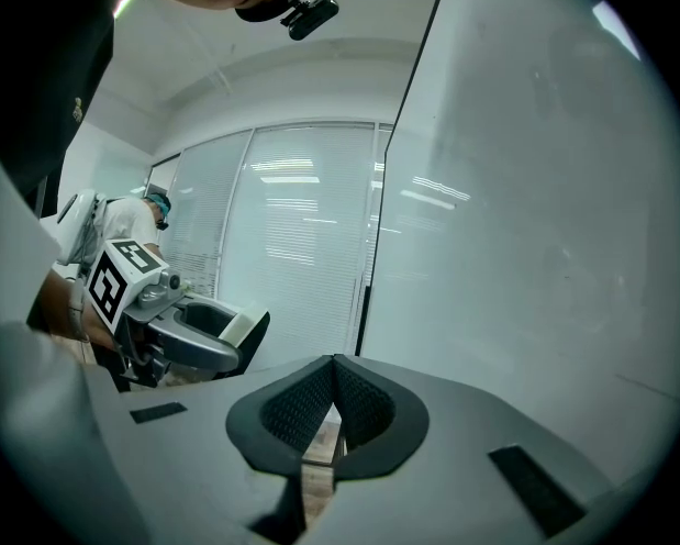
Query: nearer the camera? the spot at pixel (381, 369) or the spot at pixel (465, 397)
a: the spot at pixel (465, 397) b: the spot at pixel (381, 369)
Result: a
Query: Is the spot at pixel (377, 402) farther from the camera than the spot at pixel (327, 402), or is it the other way around?
a: the spot at pixel (377, 402) b: the spot at pixel (327, 402)
Result: b
Query: Estimate depth: the spot at pixel (277, 384).
a: 0.04 metres b: 0.01 metres c: 0.02 metres d: 0.06 metres
Result: d
Query: the spot at pixel (286, 367) or the spot at pixel (219, 306) nearer to camera
a: the spot at pixel (219, 306) b: the spot at pixel (286, 367)
Result: b
